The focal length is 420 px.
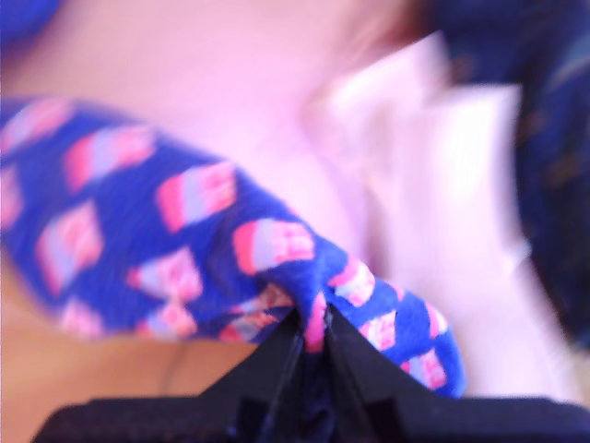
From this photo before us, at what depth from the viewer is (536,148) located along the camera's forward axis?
0.249m

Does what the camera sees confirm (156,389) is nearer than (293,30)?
Yes

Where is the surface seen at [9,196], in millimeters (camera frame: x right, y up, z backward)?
(-113, 12, -163)

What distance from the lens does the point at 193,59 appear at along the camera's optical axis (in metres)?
0.206

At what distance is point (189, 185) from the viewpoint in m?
0.152

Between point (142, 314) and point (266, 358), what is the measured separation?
0.235 feet

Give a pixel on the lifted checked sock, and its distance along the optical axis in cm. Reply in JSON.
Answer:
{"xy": [184, 241], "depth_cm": 14.3}

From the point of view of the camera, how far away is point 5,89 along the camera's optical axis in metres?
0.176

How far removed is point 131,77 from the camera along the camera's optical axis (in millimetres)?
195

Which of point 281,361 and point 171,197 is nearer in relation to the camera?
point 281,361

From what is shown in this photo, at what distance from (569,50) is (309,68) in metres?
0.148

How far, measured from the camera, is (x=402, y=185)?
0.244 metres

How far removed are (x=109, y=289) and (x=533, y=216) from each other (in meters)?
0.244

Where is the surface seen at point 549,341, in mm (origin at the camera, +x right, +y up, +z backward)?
(166, -77, -280)

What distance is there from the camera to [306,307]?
0.352 feet

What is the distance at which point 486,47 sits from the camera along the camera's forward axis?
0.243 m

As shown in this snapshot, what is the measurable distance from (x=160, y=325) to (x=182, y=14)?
149mm

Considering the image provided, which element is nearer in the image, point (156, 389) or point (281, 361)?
point (281, 361)
